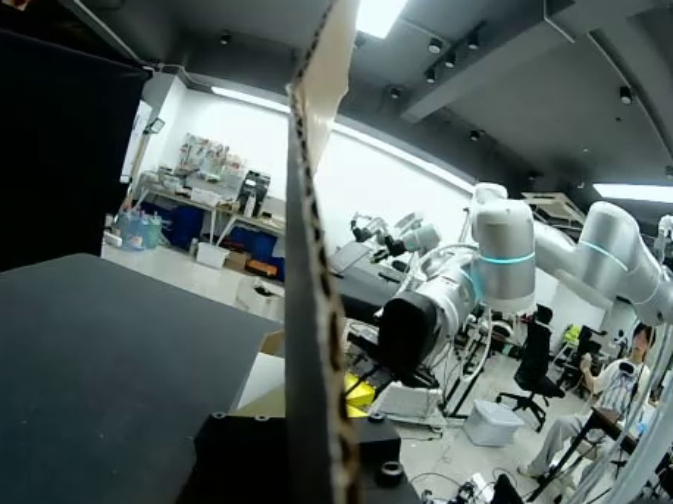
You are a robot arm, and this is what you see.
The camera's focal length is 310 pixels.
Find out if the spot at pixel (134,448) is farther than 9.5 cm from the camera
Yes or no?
yes

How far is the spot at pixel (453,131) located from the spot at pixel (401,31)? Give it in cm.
226.0 cm

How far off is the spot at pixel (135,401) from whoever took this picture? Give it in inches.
10.4 in

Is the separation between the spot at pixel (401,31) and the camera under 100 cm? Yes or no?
no

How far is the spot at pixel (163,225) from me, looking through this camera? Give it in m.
4.043 m

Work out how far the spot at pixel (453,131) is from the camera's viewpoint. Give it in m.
4.624 m

